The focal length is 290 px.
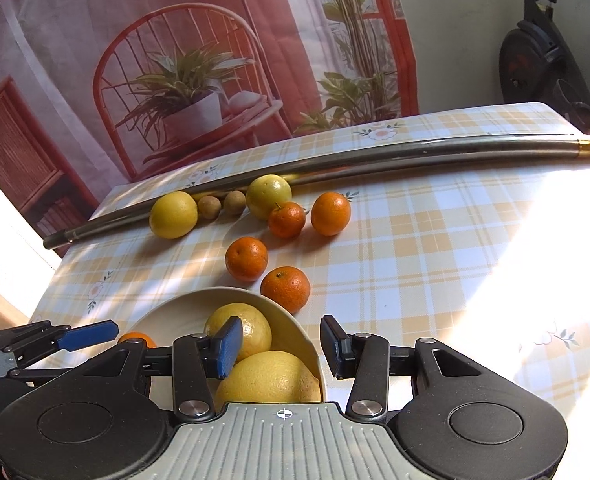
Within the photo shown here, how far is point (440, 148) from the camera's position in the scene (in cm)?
27.0

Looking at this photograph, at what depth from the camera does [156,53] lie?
492 mm

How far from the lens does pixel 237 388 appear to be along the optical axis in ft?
0.430

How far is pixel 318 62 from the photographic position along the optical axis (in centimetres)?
67.8

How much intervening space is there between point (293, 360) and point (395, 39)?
0.923m

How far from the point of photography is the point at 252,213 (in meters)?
0.304

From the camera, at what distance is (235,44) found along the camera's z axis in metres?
0.562

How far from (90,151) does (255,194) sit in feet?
1.730

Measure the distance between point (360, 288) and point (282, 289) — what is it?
60 mm

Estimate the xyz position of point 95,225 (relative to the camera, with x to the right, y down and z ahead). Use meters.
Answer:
(-0.346, -0.029, 0.425)

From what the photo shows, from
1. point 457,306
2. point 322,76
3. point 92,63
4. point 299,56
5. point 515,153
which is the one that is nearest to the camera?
point 457,306

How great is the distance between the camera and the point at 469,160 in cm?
26.8

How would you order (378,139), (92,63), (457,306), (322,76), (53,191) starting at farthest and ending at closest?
1. (322,76)
2. (53,191)
3. (92,63)
4. (378,139)
5. (457,306)

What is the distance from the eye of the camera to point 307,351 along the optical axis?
16.9 centimetres

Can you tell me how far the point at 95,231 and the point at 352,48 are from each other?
77.0 centimetres

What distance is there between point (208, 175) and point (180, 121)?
0.920 feet

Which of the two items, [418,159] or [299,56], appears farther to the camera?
[299,56]

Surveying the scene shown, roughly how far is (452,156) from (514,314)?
17.8 centimetres

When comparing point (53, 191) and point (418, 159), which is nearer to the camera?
point (418, 159)

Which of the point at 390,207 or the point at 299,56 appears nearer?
the point at 390,207

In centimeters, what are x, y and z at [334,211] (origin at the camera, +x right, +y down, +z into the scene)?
(3.3, -2.4, 24.9)

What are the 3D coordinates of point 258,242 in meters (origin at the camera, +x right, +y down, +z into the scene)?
(-0.032, 0.002, 0.252)

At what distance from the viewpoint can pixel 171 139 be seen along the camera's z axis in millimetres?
626
